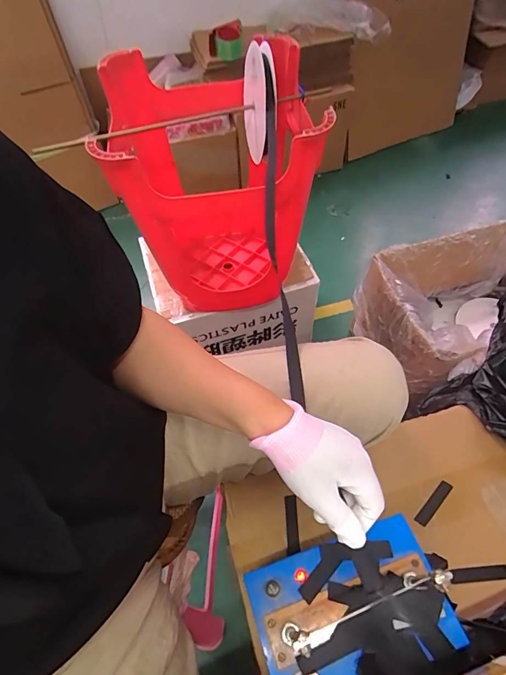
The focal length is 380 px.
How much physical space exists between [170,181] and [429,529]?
882mm

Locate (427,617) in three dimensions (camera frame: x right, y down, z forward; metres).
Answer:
(0.157, 0.252, 0.345)

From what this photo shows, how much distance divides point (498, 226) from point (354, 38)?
2.889ft

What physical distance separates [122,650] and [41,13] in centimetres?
167.0

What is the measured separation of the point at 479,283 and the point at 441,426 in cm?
70.5

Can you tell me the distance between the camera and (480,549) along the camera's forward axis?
48.7 centimetres

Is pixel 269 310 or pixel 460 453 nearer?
pixel 460 453

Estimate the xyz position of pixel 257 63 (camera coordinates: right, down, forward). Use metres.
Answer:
(0.007, -0.476, 0.667)

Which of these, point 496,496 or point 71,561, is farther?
point 496,496

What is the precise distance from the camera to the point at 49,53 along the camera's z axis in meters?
1.261

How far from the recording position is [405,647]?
1.110ft

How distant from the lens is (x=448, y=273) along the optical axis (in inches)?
41.31

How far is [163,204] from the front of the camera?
23.80 inches

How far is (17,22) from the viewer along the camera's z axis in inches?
46.49

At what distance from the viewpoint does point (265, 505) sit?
524 mm

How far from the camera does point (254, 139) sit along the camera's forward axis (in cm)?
76.8

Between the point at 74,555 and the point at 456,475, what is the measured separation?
48.9 cm

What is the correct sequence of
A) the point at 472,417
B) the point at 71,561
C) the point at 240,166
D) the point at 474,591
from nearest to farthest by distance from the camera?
1. the point at 71,561
2. the point at 474,591
3. the point at 472,417
4. the point at 240,166

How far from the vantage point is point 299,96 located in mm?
750

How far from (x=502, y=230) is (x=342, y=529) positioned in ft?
3.368

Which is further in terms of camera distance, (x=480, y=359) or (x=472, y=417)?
(x=480, y=359)

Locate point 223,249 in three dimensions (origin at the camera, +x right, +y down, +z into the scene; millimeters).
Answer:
(-81, -238, 1045)

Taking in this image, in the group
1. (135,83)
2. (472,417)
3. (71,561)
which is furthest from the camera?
(135,83)
